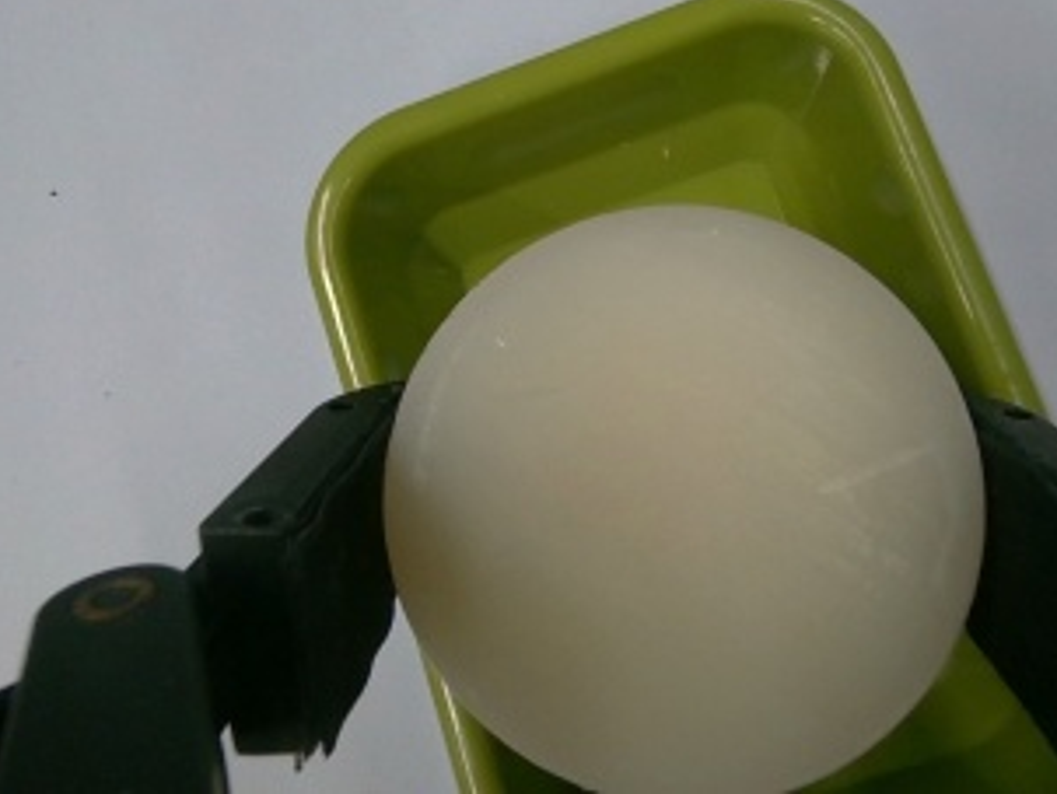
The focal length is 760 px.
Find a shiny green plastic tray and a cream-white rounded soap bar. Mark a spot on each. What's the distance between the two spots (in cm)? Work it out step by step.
Shiny green plastic tray: at (733, 103), depth ≈ 12.5 cm
Cream-white rounded soap bar: at (687, 477), depth ≈ 7.1 cm
Gap in the image plane ≈ 5.7 cm
Depth gap = 12.5 − 7.1 = 5.4 cm
Straight-line distance = √(gap in the image plane² + depth gap²) = √(5.7² + 5.4²) = 7.9 cm
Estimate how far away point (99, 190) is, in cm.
16.0
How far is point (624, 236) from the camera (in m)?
0.077
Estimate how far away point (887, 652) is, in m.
0.072
